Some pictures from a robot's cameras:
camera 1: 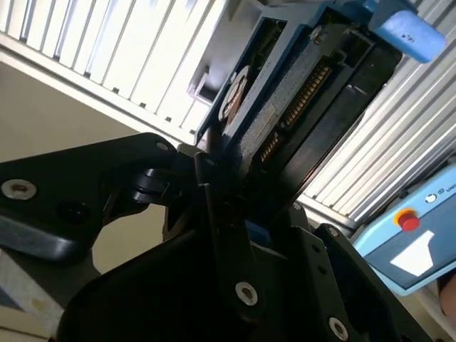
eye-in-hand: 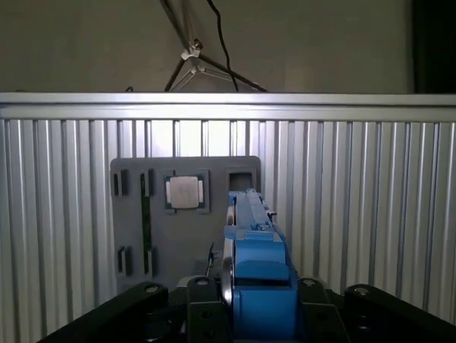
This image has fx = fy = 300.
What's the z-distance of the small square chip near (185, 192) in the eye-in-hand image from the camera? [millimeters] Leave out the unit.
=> 395
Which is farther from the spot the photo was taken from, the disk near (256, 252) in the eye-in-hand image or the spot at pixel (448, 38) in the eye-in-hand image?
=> spot at pixel (448, 38) in the eye-in-hand image
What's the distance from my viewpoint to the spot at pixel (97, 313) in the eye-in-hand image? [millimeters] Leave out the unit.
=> 92
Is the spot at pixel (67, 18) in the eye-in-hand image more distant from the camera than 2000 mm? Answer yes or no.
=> no
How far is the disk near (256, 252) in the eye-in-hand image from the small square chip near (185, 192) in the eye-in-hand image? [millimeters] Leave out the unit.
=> 286
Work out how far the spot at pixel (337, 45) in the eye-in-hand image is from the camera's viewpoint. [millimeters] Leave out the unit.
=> 1200
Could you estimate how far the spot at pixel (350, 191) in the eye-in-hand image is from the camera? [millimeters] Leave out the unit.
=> 418
